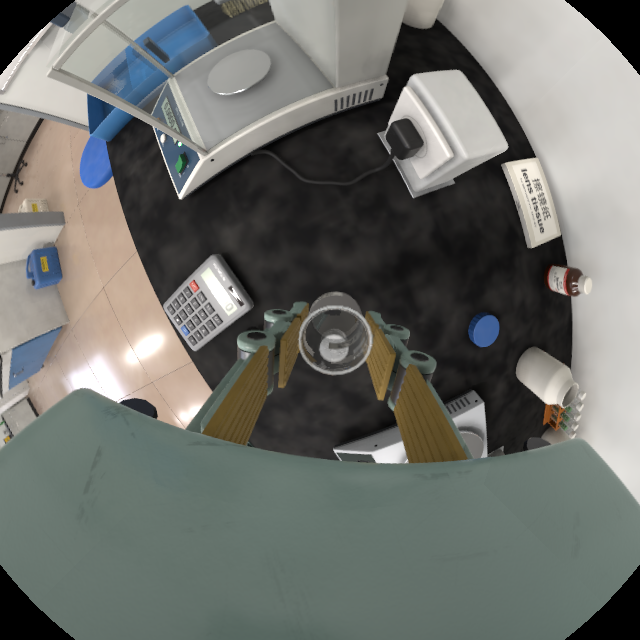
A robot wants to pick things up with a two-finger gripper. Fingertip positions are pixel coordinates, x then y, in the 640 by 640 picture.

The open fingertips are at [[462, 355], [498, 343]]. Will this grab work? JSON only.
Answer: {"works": false, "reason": "slips"}

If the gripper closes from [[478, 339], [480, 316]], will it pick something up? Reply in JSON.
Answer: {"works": false, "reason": "too_narrow"}

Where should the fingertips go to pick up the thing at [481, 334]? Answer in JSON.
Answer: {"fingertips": [[470, 348], [492, 308]]}

